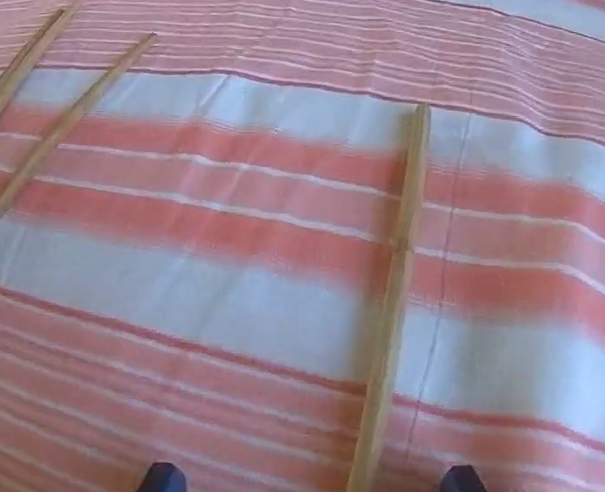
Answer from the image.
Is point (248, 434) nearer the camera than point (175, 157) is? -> Yep
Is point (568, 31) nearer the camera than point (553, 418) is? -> Nope
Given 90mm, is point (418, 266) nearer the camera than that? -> Nope
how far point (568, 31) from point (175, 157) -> About 185mm
